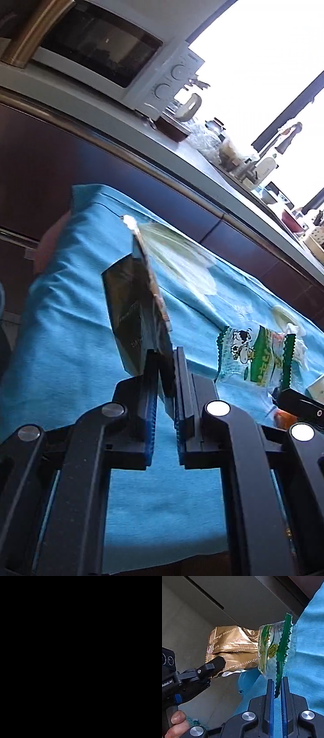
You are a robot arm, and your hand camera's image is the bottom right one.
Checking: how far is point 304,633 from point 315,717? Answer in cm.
18.4 cm
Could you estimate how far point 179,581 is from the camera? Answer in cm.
99.9 cm
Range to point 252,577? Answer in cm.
63.3 cm
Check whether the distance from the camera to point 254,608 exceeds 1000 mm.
no
